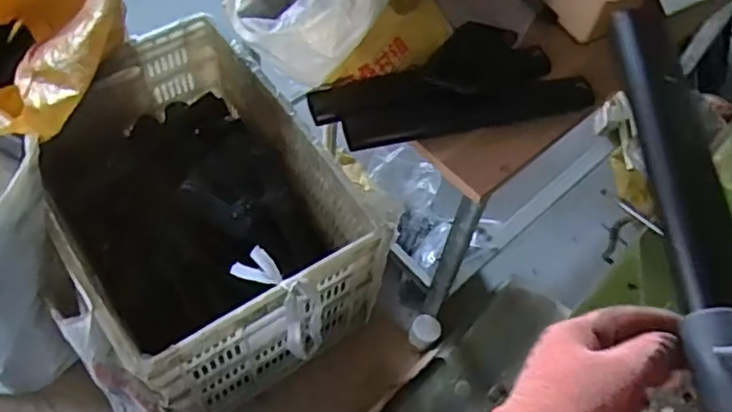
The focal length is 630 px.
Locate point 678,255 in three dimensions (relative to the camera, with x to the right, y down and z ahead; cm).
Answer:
(18.7, 3.0, 37.6)

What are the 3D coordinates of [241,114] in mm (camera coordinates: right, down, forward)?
(-301, -221, 1519)

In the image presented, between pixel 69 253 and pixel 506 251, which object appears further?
pixel 506 251

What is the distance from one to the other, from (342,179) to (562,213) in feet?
2.105

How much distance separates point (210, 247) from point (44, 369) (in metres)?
0.392

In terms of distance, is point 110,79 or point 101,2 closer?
point 101,2

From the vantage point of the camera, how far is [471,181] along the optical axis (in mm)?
743

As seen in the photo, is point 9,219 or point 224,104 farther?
point 224,104

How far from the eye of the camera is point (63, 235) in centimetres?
109.2

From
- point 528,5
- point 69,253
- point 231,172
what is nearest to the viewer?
point 528,5

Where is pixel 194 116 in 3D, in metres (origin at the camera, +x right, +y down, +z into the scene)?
(-0.410, -0.214, 1.503)

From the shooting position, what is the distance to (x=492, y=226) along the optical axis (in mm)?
1418

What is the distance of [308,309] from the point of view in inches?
45.88

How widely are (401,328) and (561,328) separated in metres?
1.089

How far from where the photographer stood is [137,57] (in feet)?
4.368

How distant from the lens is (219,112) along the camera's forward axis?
4.981ft

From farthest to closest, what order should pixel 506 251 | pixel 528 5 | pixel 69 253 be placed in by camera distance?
pixel 506 251 > pixel 69 253 > pixel 528 5

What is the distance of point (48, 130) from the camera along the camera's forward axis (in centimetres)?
95.9

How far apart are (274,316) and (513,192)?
63.9 cm

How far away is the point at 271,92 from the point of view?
4.153 ft

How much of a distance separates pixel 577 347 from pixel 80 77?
934 mm

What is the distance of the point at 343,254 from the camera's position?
3.583ft

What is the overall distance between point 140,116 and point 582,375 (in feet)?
4.271
